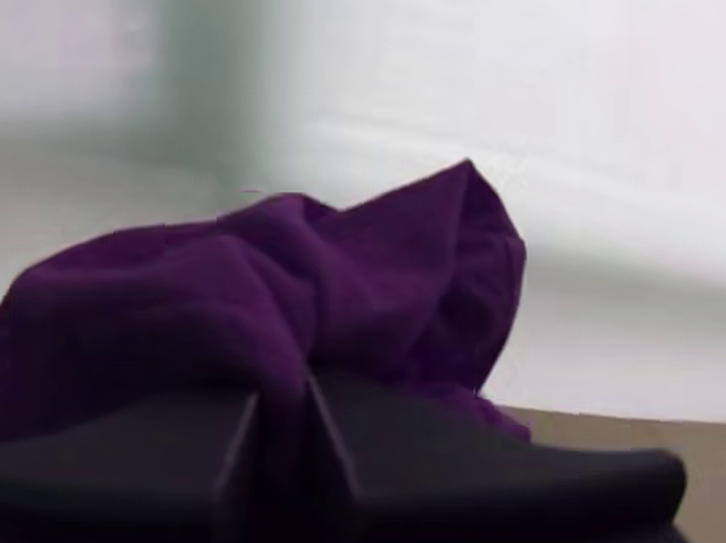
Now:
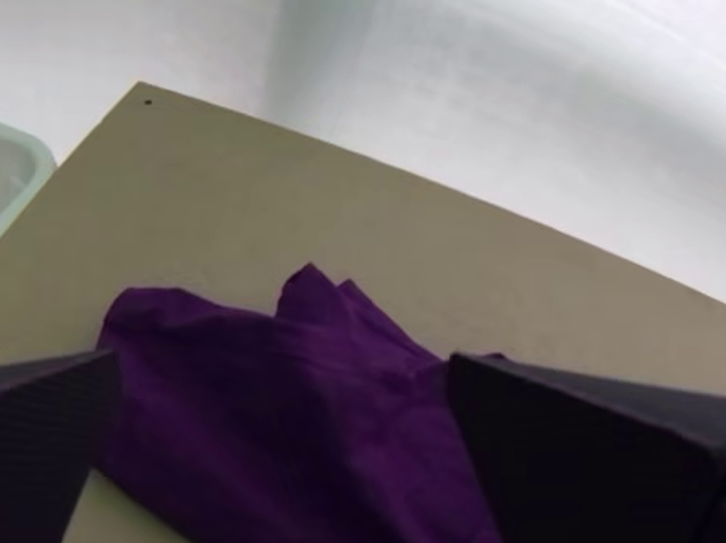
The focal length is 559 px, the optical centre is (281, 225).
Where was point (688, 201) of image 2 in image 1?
[627, 329]
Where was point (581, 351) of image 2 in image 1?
hidden
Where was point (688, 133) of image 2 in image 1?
[619, 279]
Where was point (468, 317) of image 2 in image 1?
hidden
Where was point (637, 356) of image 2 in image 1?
hidden
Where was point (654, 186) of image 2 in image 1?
[591, 326]
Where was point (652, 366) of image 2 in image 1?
hidden
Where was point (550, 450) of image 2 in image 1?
on the gripper
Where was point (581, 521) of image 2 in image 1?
on the gripper
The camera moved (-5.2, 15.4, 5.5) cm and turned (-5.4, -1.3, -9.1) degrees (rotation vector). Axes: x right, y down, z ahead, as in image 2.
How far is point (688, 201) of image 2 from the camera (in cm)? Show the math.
Same point in image 1: (627, 329)
Lens distortion: too large to triangulate
Depth by eye ~ 48.2 cm
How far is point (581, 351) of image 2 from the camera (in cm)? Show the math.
Same point in image 1: hidden, so can't triangulate
Depth by eye ~ 37.4 cm
